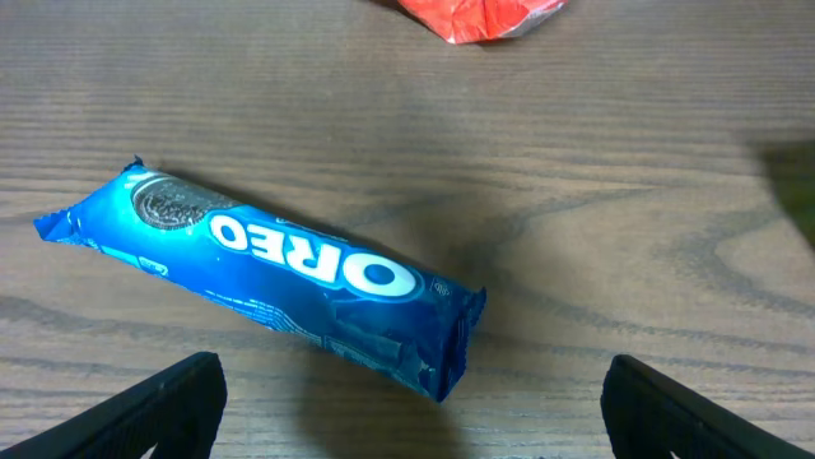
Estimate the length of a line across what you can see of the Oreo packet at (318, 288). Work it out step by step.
True size ≈ 16.9 cm
Edges: (92, 195), (465, 348)
Size in the image = sqrt((465 - 92)^2 + (348 - 195)^2) = 403 px
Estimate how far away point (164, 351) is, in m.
0.192
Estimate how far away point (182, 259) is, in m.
0.170
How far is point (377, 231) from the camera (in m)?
0.210
